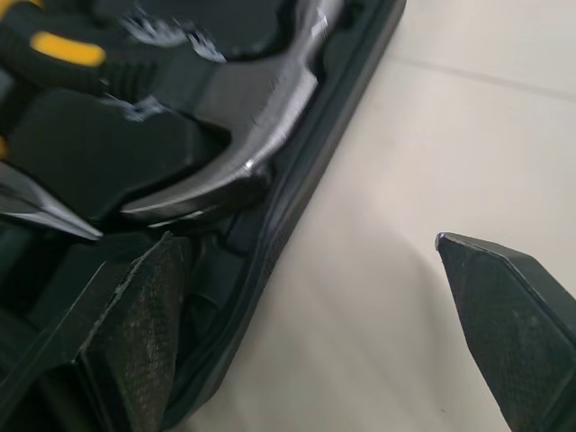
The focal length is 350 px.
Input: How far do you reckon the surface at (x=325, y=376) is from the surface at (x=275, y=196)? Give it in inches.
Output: 2.4
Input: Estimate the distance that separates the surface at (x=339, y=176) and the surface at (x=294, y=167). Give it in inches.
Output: 1.0
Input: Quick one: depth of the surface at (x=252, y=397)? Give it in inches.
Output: 4.6
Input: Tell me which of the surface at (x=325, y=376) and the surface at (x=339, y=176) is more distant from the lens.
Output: surface at (x=339, y=176)
